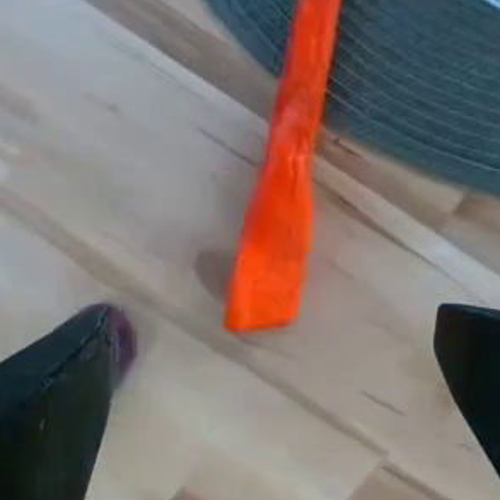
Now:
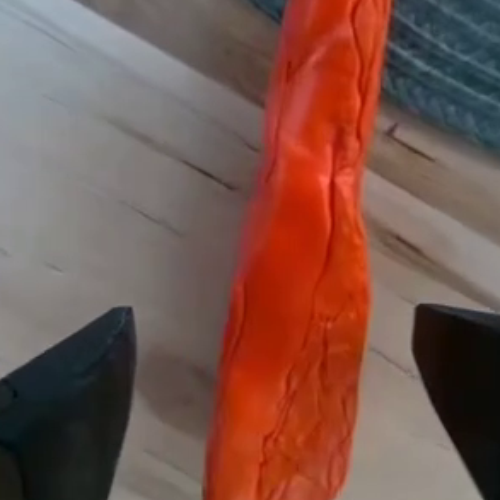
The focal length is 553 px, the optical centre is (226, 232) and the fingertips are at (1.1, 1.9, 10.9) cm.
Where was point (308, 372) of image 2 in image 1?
[278, 250]
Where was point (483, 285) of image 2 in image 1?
[386, 227]
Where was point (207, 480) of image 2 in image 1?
[228, 304]
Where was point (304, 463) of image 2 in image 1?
[276, 297]
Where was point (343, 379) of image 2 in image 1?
[296, 255]
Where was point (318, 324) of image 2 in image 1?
[285, 225]
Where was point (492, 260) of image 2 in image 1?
[391, 213]
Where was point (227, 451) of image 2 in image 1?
[238, 287]
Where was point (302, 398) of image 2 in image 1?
[276, 264]
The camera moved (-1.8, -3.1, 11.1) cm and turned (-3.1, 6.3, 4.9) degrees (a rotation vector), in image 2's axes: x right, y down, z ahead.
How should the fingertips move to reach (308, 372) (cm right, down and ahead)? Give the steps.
In image 1: (278, 250)
Lens distortion: small
Without the rotation = (278, 250) rotated by (3.1, -6.3, -4.9) degrees = (217, 218)
Parallax in y = 218 - 372 = -154 px
Pixels from centre = 218 - 232 = -14 px
Depth = (focal length * move down - pixels from centre * move ahead) / parallax = (553 * (-3.1) - (-14) * 11.1) / (-154) = (-1714.3 - (-155.4)) / (-154) = -1558.9 / (-154) = 10.1 cm
Right of the camera = (x - centre x) * depth / focal length = (308 - 226) * 10.1 / 553 = 1.5 cm
Down from the camera = (y - centre y) * depth / focal length = (372 - 232) * 10.1 / 553 = 2.6 cm
From the fingertips = (right, down, depth) - fingertips = (1.5, 2.6, 10.1) - (1.1, 1.9, 10.9) = (0.4, 0.7, -0.8) cm
Between the fingers? yes
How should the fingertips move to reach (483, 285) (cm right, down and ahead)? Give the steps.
In image 1: (386, 227)
Lens distortion: small
Without the rotation = (386, 227) rotated by (3.1, -6.3, -4.9) degrees = (320, 187)
Parallax in x = 320 - 483 = -163 px
Pixels from centre = 320 - 226 = 94 px
Depth = (focal length * move right - pixels from centre * move ahead) / parallax = (553 * (-1.8) - 94 * 11.1) / (-163) = (-995.4 - 1043.4) / (-163) = -2038.8 / (-163) = 12.5 cm
Right of the camera = (x - centre x) * depth / focal length = (483 - 226) * 12.5 / 553 = 5.8 cm
Down from the camera = (y - centre y) * depth / focal length = (285 - 232) * 12.5 / 553 = 1.2 cm
From the fingertips = (right, down, depth) - fingertips = (5.8, 1.2, 12.5) - (1.1, 1.9, 10.9) = (4.7, -0.7, 1.6) cm
Between the fingers? no
